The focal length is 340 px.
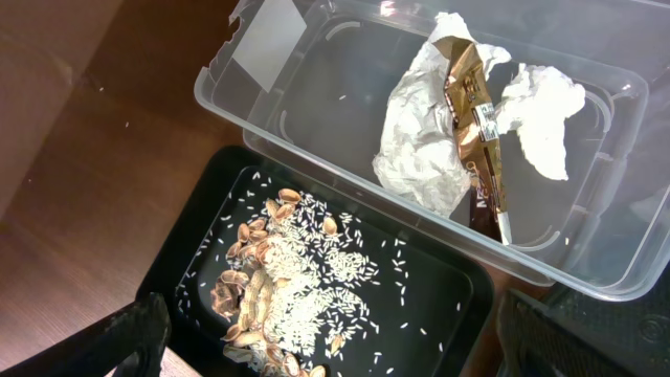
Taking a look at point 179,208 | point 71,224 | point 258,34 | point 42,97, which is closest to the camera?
point 258,34

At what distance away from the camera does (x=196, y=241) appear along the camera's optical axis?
346 mm

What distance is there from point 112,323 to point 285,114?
0.31 metres

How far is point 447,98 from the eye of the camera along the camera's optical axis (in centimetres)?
27.5

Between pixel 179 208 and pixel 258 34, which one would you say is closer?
pixel 258 34

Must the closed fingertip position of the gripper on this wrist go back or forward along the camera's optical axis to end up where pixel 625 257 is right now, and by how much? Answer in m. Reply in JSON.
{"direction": "forward", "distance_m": 0.090}

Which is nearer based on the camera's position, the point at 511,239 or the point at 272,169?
the point at 511,239

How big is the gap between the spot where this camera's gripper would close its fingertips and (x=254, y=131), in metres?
0.18

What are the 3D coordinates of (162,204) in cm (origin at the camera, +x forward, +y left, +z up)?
(38.1, 19.5, -1.7)

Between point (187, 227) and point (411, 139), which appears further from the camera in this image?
point (187, 227)

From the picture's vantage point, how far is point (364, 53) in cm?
34.9

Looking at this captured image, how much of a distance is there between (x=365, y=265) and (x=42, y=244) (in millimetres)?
408

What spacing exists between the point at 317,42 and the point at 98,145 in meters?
0.31

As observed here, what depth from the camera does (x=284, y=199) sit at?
33.8cm

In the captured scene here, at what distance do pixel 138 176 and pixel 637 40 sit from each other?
483 millimetres

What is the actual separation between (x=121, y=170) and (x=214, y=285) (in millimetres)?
196

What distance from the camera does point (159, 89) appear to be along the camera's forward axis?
0.42 m

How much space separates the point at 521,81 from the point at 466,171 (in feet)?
0.28

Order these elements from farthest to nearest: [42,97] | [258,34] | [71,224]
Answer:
[42,97]
[71,224]
[258,34]

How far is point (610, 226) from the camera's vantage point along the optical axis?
23.6 centimetres

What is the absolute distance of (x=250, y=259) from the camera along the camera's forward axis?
0.33 metres

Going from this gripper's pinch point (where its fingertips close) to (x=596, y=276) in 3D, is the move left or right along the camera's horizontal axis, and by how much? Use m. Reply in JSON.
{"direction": "right", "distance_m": 0.156}

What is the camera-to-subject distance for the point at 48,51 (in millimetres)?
437

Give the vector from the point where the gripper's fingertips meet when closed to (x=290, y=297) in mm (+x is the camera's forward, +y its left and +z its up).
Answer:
(217, 41, -66)

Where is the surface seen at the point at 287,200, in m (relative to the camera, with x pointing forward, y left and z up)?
(0.336, 0.048, -0.011)

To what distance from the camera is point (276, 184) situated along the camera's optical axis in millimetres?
345

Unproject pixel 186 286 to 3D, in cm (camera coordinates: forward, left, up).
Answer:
(34.4, 15.1, -9.9)
